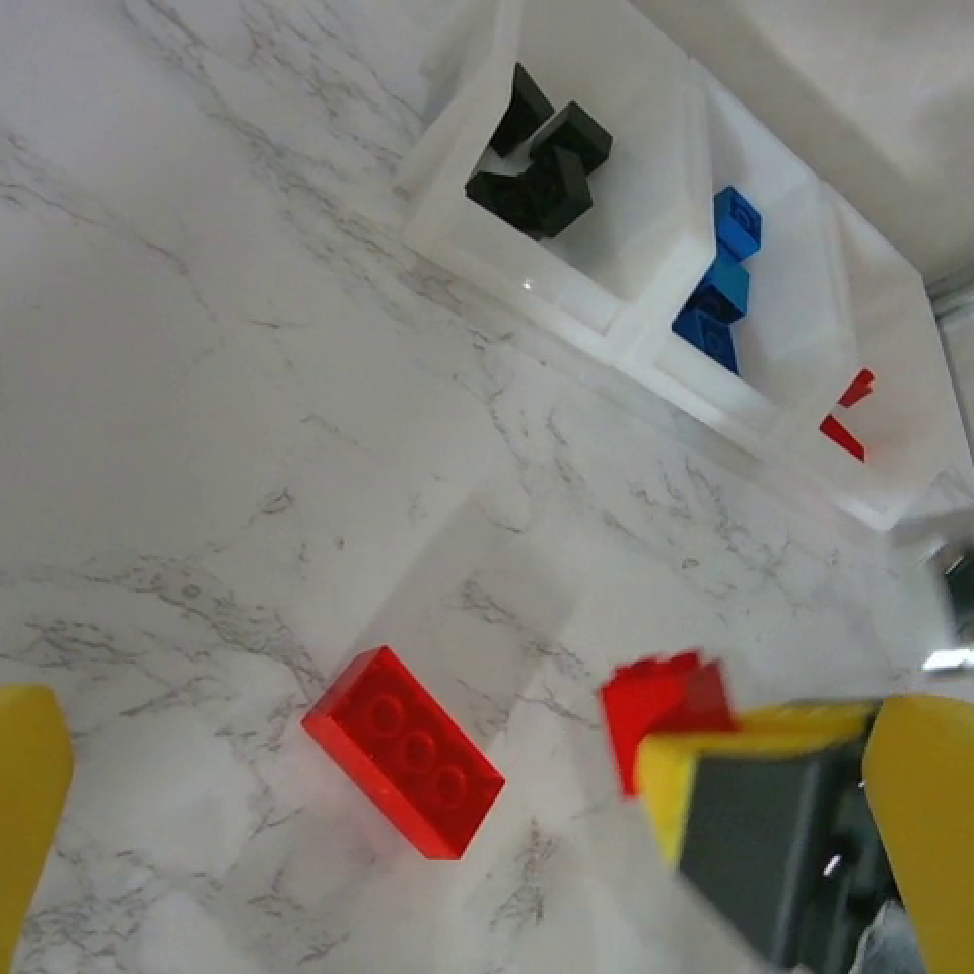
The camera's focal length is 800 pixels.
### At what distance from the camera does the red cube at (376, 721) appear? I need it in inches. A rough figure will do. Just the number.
10

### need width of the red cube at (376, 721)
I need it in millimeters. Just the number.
35

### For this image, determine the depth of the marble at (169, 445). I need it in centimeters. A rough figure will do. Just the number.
26

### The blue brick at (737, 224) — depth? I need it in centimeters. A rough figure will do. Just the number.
47

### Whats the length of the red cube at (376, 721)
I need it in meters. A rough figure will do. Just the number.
0.07

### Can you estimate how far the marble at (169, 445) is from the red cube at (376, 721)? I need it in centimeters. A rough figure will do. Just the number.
11

